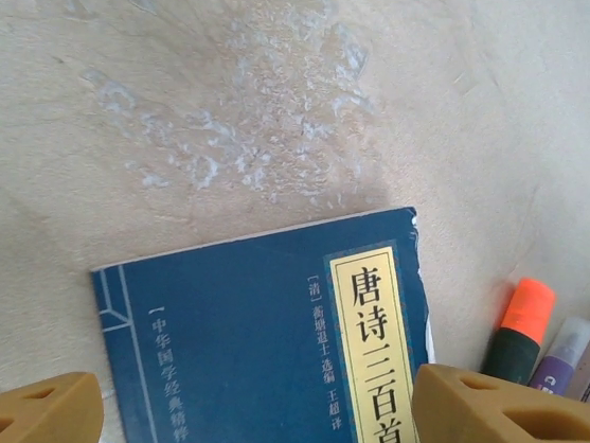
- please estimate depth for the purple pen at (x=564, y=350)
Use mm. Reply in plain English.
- Maybe 252 millimeters.
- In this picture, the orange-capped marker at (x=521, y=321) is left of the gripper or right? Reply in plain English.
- My answer: right.
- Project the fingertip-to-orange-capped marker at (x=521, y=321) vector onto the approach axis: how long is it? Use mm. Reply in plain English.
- 112 millimeters.
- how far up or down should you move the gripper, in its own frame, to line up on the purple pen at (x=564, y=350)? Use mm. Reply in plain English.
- In the tool frame, the vertical correction needed to align with the purple pen at (x=564, y=350) is 102 millimeters down.
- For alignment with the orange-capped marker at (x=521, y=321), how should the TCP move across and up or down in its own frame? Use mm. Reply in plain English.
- It's 146 millimeters to the right and 68 millimeters down in the gripper's frame.
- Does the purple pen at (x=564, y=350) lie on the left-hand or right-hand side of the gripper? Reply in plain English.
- Right for the purple pen at (x=564, y=350).
